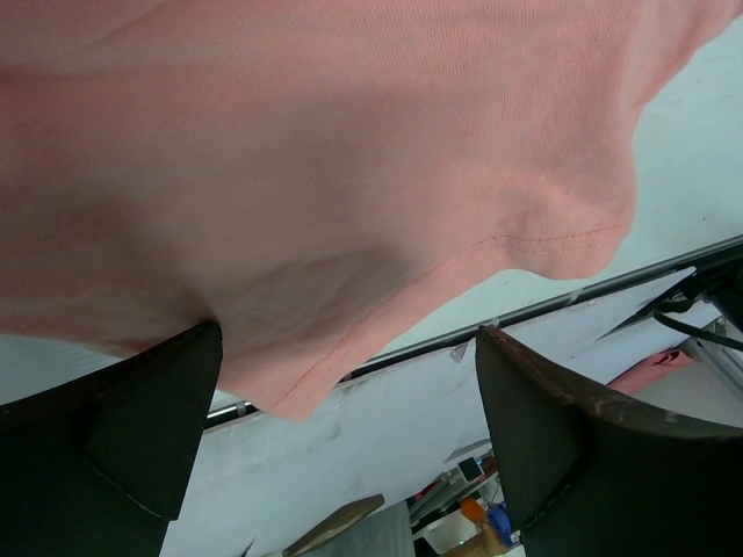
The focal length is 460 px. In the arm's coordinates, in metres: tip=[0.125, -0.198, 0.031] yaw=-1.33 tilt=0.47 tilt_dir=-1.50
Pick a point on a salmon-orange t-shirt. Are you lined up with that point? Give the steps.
Salmon-orange t-shirt: pixel (297, 173)
Where the gripper would land: (325, 295)
Error right in the image ~ -0.003 m
Error up in the image ~ 0.057 m
Image right, in the arm's axes = (cos(yaw), sin(yaw)) = (cos(-1.33), sin(-1.33)) = (0.238, -0.971)
Image up, in the arm's axes = (-sin(yaw), cos(yaw)) = (0.971, 0.238)
Move = error right * image right + error up * image up = -0.003 * (0.238, -0.971) + 0.057 * (0.971, 0.238) = (0.055, 0.016) m
Goal = tip + move = (0.125, -0.198) + (0.055, 0.016) = (0.180, -0.182) m
Length of the move = sqrt(0.055**2 + 0.016**2) = 0.057 m
Lined up (within 0.02 m)? 0.057 >= 0.02, so no
